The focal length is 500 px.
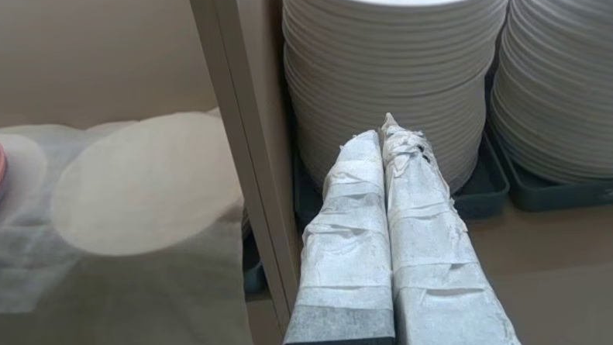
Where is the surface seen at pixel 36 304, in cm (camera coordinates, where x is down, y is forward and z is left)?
(14.1, 55.0, 28.7)

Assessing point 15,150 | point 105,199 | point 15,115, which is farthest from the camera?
point 15,115

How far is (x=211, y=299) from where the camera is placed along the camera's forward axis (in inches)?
21.49

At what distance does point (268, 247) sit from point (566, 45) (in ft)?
1.218

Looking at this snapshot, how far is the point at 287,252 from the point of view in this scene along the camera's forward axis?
1.636 ft

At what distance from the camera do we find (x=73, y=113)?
2.576 ft

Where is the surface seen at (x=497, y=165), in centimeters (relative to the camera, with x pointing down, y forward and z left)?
(-0.9, 60.1, -23.7)

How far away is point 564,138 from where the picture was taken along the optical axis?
559 millimetres

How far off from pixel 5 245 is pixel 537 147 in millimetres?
624

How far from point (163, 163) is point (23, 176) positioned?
0.564 feet

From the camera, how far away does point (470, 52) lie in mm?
474

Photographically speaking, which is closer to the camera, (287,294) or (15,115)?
(287,294)

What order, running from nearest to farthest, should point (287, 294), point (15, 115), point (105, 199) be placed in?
point (287, 294) → point (105, 199) → point (15, 115)

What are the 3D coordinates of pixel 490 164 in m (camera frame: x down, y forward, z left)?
(-0.010, 0.624, -0.236)

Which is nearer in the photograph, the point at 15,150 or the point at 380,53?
the point at 380,53

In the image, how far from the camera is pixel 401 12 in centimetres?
42.7

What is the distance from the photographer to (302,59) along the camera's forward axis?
0.521m

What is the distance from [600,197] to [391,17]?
0.358 m

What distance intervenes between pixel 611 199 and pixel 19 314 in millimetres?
689

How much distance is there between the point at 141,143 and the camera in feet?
2.175

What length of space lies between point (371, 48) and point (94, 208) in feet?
1.191

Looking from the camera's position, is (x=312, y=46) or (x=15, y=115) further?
(x=15, y=115)

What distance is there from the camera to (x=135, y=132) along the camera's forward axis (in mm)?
681
